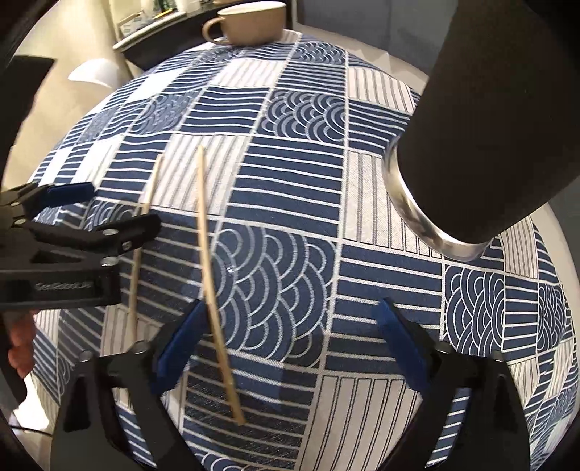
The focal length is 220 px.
[request] what is distance of the spot at pixel x=336, y=104 to the camera
[reply] 17.5 cm
[request] The spot at pixel x=262, y=425 from the spot at pixel x=336, y=104, distance?
[reply] 25.0 cm
[request] Farther one, the spot at pixel x=372, y=370 or the spot at pixel x=398, y=255?
[reply] the spot at pixel x=398, y=255
[request] What distance separates the spot at pixel x=398, y=255 from the spot at pixel x=257, y=385?
[reply] 11.2 cm
